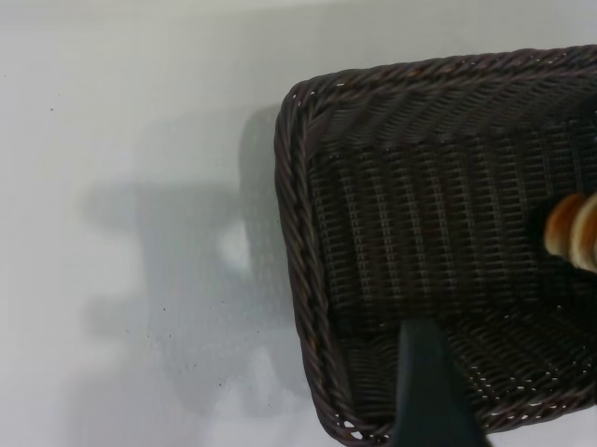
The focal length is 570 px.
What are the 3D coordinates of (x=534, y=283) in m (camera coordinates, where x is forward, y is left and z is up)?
(0.405, -0.161, -0.038)

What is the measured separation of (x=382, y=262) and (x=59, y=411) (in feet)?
0.736

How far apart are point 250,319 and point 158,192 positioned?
0.103 metres

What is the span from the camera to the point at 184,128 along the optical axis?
374mm

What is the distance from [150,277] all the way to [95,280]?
0.033 meters

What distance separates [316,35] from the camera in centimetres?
39.3

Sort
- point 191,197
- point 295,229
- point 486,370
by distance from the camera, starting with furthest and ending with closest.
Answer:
point 191,197 → point 486,370 → point 295,229

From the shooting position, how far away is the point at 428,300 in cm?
39.0

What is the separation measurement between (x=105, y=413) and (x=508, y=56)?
319 millimetres

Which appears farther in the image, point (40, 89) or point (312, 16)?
point (312, 16)

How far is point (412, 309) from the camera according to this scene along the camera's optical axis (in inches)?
15.27

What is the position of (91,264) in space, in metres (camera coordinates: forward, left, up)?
(0.360, 0.133, -0.022)

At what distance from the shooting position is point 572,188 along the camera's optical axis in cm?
41.3

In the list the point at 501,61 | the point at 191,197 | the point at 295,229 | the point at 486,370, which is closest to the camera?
the point at 295,229

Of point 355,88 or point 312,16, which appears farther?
point 312,16

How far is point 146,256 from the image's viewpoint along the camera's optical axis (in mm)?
367

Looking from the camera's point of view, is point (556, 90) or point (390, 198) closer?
point (556, 90)

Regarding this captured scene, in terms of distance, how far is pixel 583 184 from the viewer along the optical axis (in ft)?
1.355

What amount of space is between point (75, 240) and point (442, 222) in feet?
0.790

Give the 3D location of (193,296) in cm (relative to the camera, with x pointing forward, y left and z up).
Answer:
(37.3, 7.2, -4.3)

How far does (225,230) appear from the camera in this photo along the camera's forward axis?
37.8 centimetres

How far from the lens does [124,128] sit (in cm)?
36.6

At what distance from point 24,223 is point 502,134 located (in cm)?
32.0
